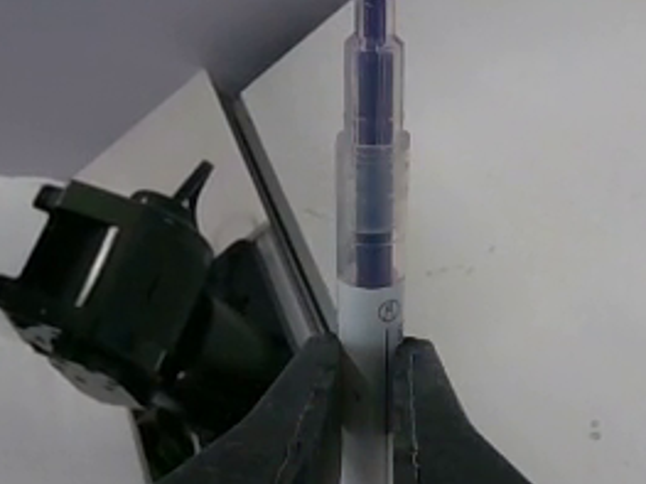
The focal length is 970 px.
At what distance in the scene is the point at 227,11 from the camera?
70.8 centimetres

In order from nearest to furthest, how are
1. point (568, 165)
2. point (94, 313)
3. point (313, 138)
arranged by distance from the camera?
point (94, 313) < point (568, 165) < point (313, 138)

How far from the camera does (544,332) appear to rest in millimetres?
433

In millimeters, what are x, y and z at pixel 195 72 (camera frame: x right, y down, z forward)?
(-94, -126, 730)

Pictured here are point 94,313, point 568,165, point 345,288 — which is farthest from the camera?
point 568,165

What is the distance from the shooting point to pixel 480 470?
9.2 centimetres

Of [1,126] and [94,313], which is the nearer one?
[94,313]

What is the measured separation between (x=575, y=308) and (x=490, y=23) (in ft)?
0.708

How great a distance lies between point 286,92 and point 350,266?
0.539 m

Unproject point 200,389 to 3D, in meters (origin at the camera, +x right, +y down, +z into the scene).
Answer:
(-0.058, 0.070, 0.468)

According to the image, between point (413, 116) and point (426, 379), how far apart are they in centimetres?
45.7

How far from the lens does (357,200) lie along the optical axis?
0.429 ft

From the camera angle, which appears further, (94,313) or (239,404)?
(239,404)

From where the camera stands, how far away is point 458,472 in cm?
9.1

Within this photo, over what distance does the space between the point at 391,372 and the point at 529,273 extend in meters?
0.327

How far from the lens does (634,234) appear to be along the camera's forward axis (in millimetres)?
430

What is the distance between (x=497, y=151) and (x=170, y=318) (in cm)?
19.7

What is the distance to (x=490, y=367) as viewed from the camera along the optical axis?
441 mm

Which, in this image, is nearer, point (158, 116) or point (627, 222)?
point (627, 222)

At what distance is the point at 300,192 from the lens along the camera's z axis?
1.955 feet

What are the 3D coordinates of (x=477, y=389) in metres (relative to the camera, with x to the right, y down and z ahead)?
(0.072, 0.068, 0.440)

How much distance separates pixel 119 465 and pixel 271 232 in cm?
16.0

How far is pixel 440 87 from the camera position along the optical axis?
1.864 ft
